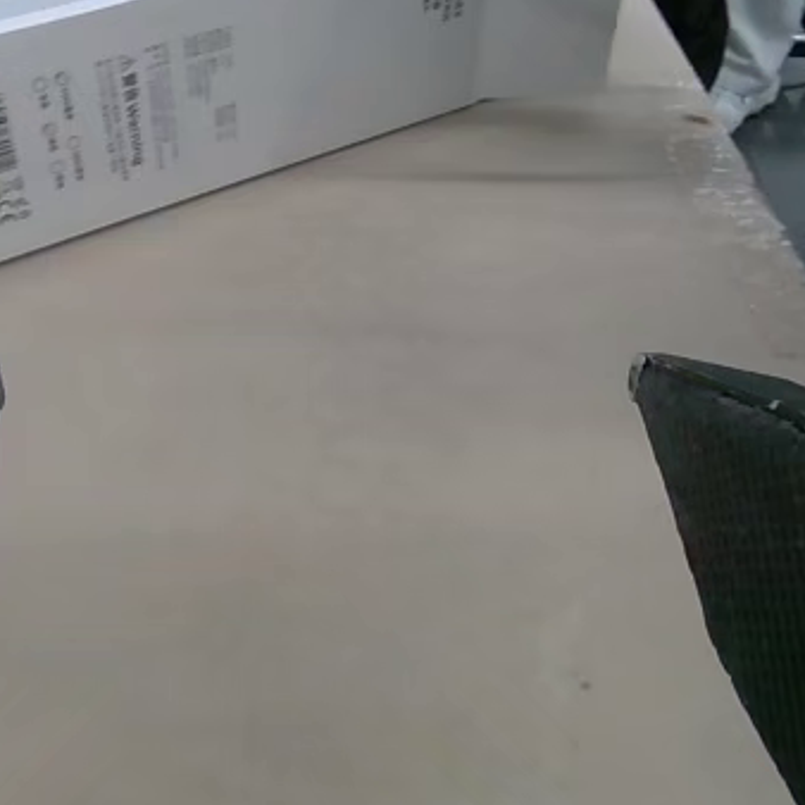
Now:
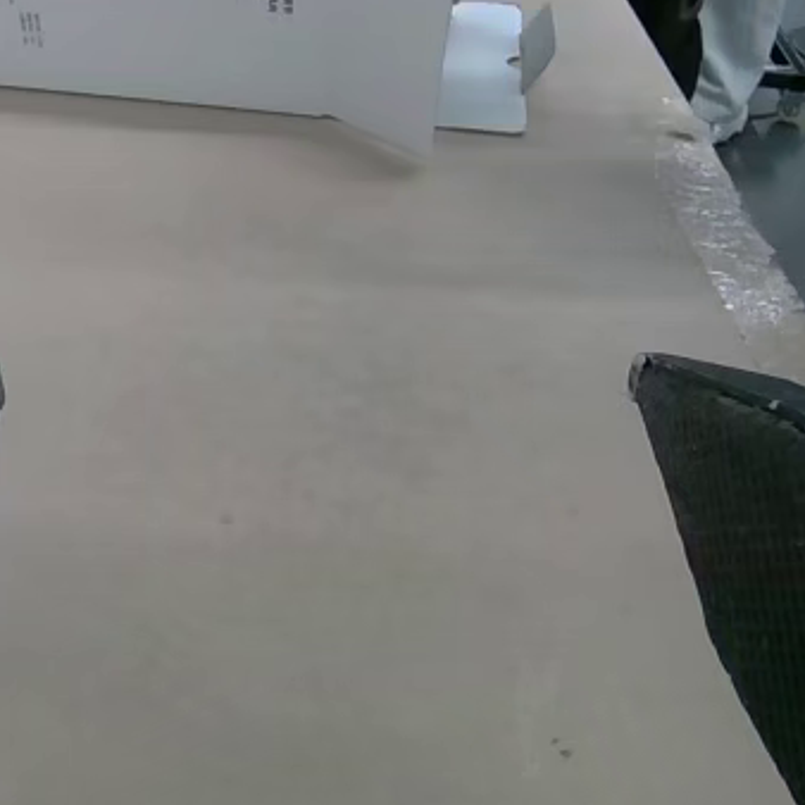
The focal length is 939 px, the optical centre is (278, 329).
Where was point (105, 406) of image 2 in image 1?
[160, 392]
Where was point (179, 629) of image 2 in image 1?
[237, 588]
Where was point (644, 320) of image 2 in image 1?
[663, 297]
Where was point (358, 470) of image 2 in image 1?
[393, 443]
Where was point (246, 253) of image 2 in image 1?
[283, 247]
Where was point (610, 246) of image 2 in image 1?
[627, 228]
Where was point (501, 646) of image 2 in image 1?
[526, 597]
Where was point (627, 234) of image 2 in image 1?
[643, 216]
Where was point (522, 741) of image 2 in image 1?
[546, 679]
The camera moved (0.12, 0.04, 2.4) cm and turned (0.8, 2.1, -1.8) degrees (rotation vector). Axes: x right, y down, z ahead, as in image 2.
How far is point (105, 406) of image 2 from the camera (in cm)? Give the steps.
In image 1: (160, 392)
Lens distortion: small
With the camera's turn undone = (160, 392) rotated by (-0.8, -2.1, 1.8) degrees = (123, 401)
Parallax in x = 123 - 105 = 18 px
Pixels from centre = 123 - 278 = -155 px
Depth = (focal length × move right - pixels from centre × move ahead) / parallax = (939 × 0.12 - (-155) × 2.4) / 18 = (112.68 - (-372)) / 18 = 484.68 / 18 = 26.9 cm
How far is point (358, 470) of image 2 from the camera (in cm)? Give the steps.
In image 1: (393, 443)
Lens distortion: small
With the camera's turn undone = (393, 443) rotated by (-0.8, -2.1, 1.8) degrees = (355, 459)
Parallax in y = 459 - 470 = -11 px
Pixels from centre = 459 - 329 = 130 px
Depth = (focal length × move down - pixels from centre × move ahead) / parallax = (939 × 0.04 - 130 × 2.4) / (-11) = (37.56 - 312) / (-11) = -274.44 / (-11) = 24.9 cm
